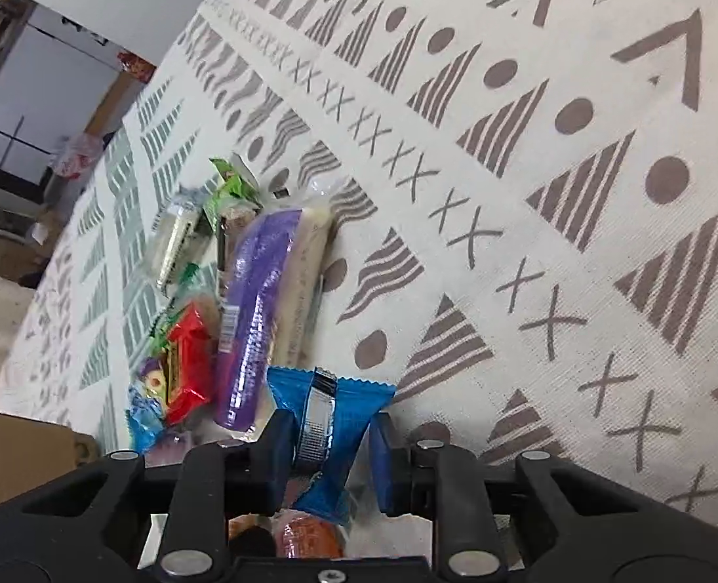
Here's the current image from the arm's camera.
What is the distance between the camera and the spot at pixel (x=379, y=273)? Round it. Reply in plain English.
I'd estimate 20cm.

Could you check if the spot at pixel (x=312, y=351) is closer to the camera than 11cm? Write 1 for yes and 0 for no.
0

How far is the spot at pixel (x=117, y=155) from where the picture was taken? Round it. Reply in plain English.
About 53cm.

